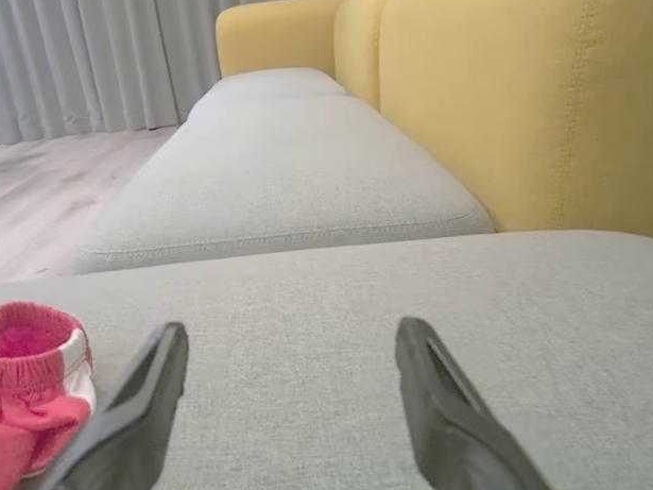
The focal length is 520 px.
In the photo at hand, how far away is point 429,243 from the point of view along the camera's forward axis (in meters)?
0.487

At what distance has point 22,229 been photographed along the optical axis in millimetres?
1842

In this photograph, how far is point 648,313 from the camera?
35.2 centimetres

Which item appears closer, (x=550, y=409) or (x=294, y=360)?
(x=550, y=409)

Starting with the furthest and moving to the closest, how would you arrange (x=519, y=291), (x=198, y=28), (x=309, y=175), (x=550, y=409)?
(x=198, y=28) → (x=309, y=175) → (x=519, y=291) → (x=550, y=409)

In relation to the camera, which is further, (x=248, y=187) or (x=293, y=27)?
(x=293, y=27)

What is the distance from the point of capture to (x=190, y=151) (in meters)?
0.995

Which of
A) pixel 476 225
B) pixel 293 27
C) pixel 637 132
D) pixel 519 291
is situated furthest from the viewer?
pixel 293 27

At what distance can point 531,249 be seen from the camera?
0.458 m

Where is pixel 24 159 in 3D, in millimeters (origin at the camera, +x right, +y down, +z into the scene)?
(-1827, -519, 3078)

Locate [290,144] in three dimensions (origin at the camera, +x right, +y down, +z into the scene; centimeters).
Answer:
(-6.8, -18.3, 97.3)

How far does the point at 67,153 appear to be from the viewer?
3151 mm

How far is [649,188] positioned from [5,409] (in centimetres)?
65.4

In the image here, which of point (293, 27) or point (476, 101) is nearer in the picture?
point (476, 101)

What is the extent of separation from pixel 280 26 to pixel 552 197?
2.440 m

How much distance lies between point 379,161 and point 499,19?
243 millimetres

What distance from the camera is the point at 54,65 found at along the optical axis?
3575 mm

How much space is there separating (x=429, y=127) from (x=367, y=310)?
782 millimetres

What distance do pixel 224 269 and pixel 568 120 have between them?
16.36 inches

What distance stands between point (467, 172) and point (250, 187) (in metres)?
0.343

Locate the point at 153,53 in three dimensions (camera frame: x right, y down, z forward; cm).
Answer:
(-119.3, -131.0, 363.1)

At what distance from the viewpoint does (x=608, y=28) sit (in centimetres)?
56.3

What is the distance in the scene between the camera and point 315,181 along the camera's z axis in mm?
744
